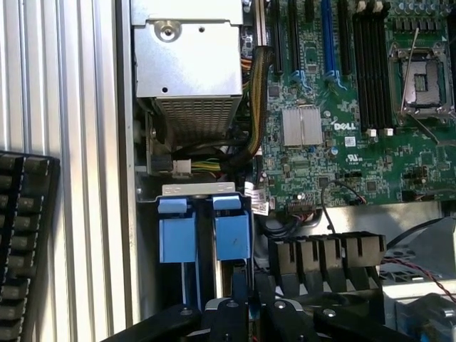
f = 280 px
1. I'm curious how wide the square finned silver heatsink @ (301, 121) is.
roughly 4.2 cm
